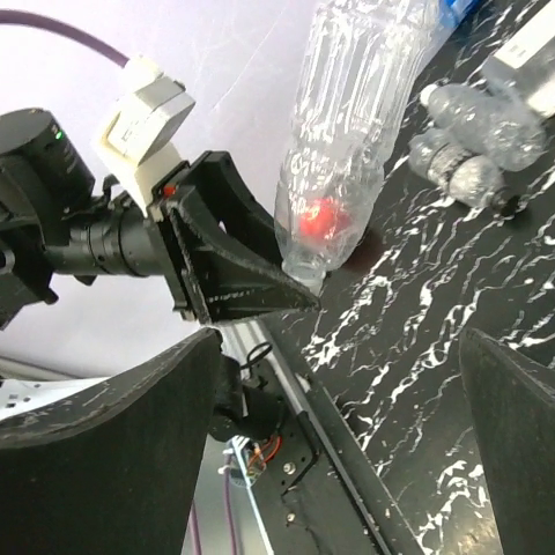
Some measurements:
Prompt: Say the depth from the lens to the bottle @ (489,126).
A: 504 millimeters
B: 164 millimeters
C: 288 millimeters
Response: A

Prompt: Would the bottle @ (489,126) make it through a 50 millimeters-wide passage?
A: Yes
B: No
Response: B

